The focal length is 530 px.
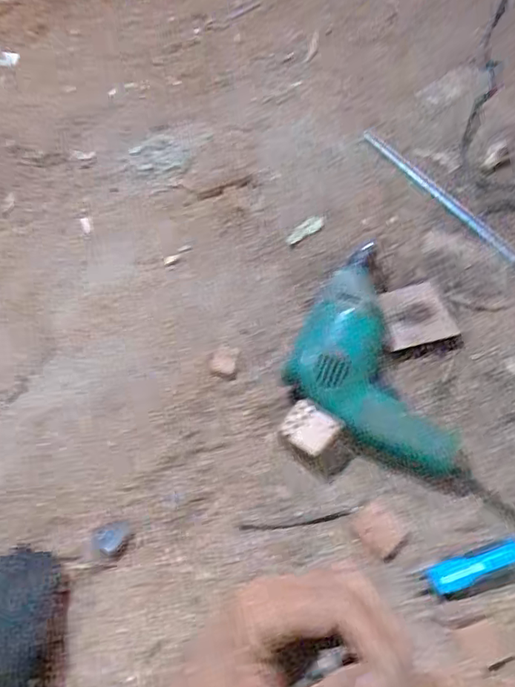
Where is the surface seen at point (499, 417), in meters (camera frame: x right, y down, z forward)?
(0.242, 0.074, 0.526)

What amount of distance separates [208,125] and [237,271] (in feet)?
1.44

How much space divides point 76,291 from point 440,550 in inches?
19.90

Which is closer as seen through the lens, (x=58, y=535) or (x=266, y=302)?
(x=58, y=535)

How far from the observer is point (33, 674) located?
1.388 feet

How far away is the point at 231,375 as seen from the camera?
22.35 inches

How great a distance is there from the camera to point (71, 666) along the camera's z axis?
42.3cm

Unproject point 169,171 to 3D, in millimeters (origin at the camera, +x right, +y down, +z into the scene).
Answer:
(-139, -272, 832)

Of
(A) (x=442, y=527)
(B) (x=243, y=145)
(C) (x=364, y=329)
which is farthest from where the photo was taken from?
(B) (x=243, y=145)

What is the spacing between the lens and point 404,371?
55.3cm

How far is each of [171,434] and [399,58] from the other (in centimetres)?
96.3

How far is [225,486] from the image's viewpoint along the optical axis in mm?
499

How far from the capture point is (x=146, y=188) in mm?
832

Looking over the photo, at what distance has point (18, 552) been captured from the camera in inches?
18.86

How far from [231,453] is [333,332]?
0.16m

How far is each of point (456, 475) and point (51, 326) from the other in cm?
47.9

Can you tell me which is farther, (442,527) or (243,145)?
(243,145)

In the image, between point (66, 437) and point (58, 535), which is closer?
point (58, 535)

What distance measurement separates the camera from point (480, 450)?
50.3cm

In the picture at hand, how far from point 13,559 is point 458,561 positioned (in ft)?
1.28

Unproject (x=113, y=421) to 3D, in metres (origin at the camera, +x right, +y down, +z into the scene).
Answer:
(-0.152, 0.082, 0.554)

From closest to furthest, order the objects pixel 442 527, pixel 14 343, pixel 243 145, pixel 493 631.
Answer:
pixel 493 631
pixel 442 527
pixel 14 343
pixel 243 145

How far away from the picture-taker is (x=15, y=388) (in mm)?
586
